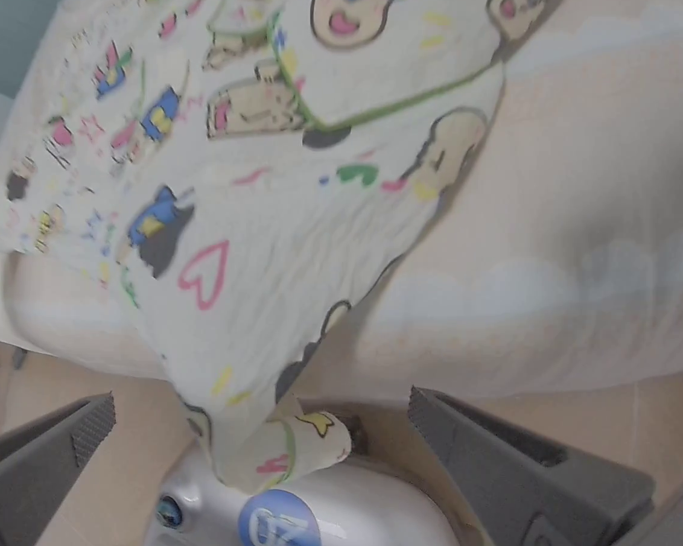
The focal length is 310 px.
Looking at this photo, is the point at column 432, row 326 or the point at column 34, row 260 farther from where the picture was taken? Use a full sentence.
Depth comparison of the point at column 432, row 326 and the point at column 34, row 260: the farther is the point at column 34, row 260.
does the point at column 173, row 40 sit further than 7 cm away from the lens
yes
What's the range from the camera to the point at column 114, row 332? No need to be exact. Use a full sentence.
The image puts the point at column 114, row 332 at a depth of 16 cm.
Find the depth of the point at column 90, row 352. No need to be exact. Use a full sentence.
Looking through the camera, the point at column 90, row 352 is about 19 cm away.
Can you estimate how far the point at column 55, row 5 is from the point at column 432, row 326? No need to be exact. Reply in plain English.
Straight-line distance, the point at column 432, row 326 to the point at column 55, row 5: 220 cm.
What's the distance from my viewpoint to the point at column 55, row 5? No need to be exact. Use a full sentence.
Judging by eye, the point at column 55, row 5 is 82 cm from the camera.
